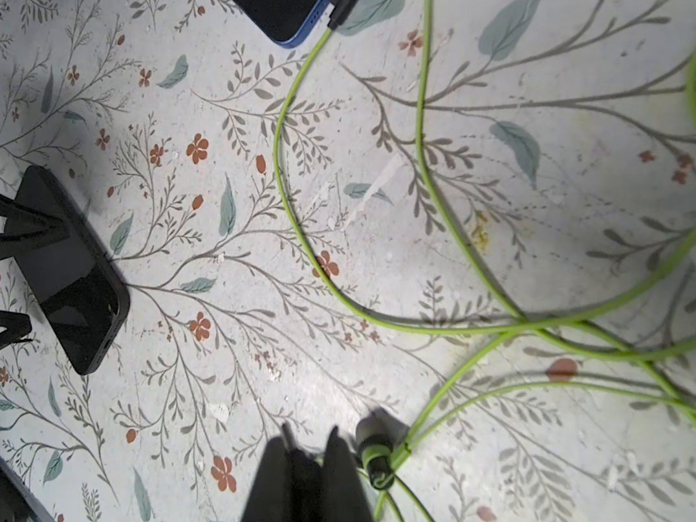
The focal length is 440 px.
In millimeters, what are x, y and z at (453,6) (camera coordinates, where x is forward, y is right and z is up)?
(177, 43, 99)

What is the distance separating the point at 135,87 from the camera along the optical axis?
267mm

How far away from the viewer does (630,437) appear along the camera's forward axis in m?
0.158

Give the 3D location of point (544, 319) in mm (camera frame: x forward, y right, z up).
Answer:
(167, 70, -19)

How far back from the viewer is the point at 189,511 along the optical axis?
253 millimetres

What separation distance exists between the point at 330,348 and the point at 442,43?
0.135 m

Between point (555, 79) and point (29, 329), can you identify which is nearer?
point (555, 79)

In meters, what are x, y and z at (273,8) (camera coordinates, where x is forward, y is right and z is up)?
(0.210, -0.038, 0.121)

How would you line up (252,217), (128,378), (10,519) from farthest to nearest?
(10,519) → (128,378) → (252,217)

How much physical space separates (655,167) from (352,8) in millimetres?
136

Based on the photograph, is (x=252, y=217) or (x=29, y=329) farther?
(x=29, y=329)

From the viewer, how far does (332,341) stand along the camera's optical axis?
0.682ft

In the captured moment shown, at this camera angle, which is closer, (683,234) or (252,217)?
(683,234)

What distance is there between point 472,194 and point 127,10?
255 millimetres

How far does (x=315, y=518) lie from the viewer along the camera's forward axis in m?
0.076

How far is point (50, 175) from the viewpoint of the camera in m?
0.311

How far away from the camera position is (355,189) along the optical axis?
20.0 cm

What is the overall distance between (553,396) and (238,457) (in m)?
0.157

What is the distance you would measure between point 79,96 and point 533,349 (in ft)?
1.064

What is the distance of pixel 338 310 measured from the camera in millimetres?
206

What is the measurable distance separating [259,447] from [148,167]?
6.61 inches

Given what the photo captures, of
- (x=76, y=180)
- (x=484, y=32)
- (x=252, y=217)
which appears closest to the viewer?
(x=484, y=32)

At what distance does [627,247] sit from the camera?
0.510ft
